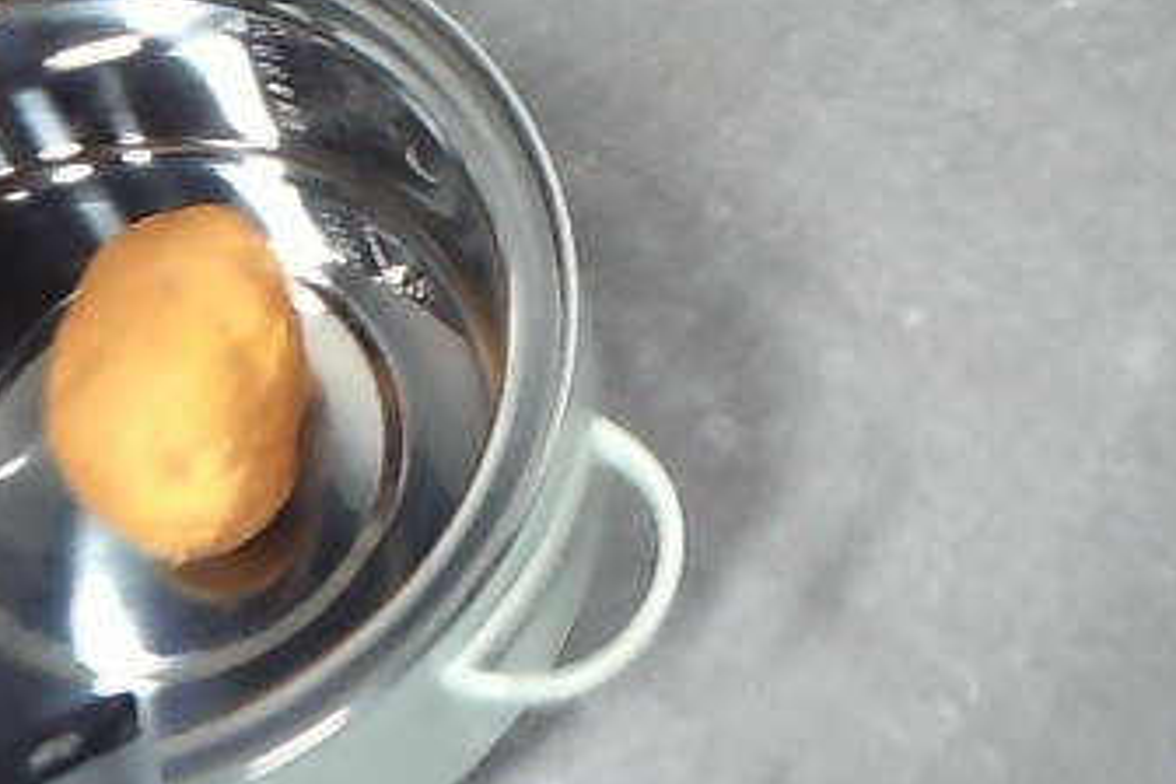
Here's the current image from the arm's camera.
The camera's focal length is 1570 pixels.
Could a parallel gripper set to 10 cm close around the orange-brown potato at 180,383?
=> yep
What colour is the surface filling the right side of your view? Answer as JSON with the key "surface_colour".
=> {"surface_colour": "grey"}
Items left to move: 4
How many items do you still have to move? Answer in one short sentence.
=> I have 4 items left to move.
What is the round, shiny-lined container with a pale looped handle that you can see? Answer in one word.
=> Pot
What is the real-world size of the orange-brown potato at 180,383 at its longest? Tell me briefly.
=> Around 9.1 cm, longest side.
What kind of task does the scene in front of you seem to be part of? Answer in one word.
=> Cooking
How far does the orange-brown potato at 180,383 lie from the point of view of this shot? Tell me briefly.
=> The depth is 38.9 cm.
